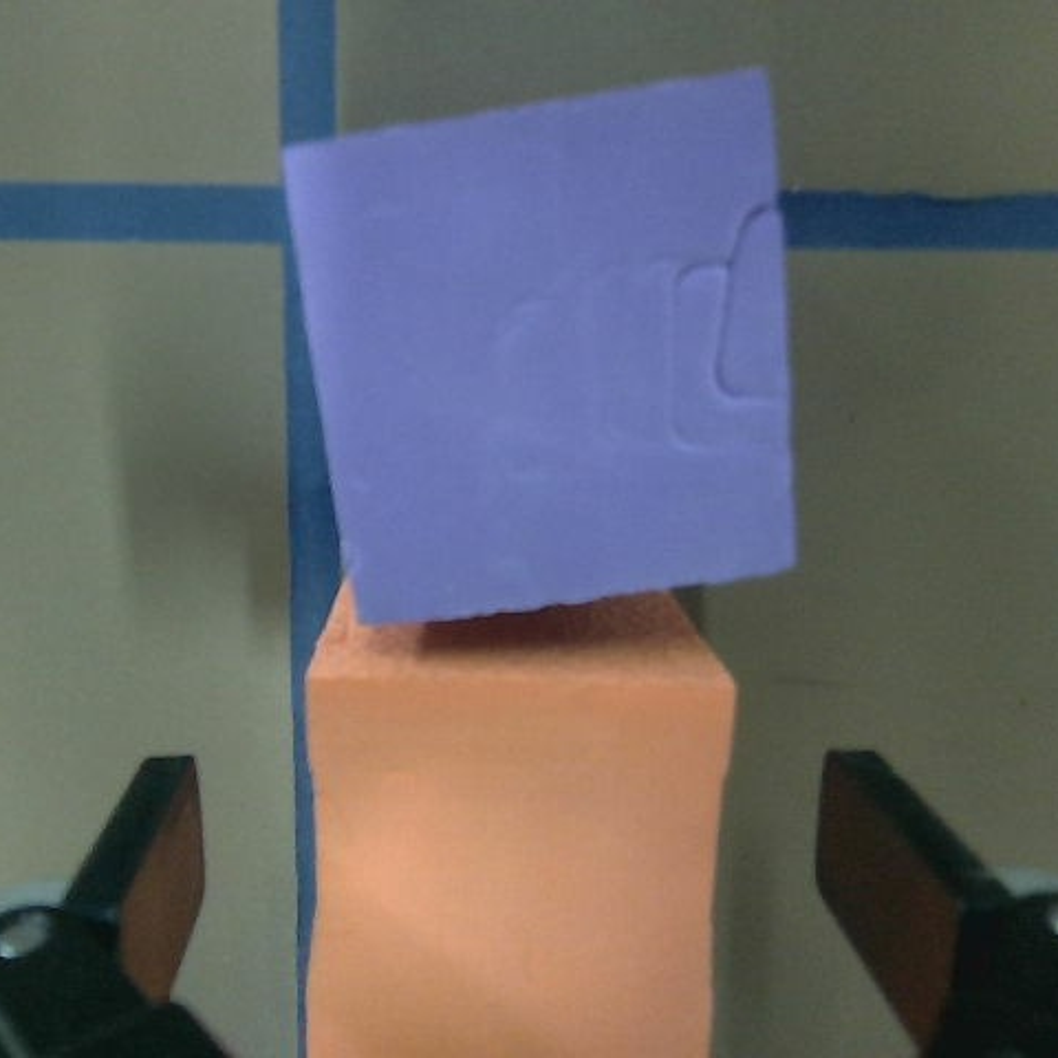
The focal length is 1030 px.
the orange block @ [521, 765] range from camera (inches): 5.4
the purple block @ [541, 285] width estimate (inches): 2.2
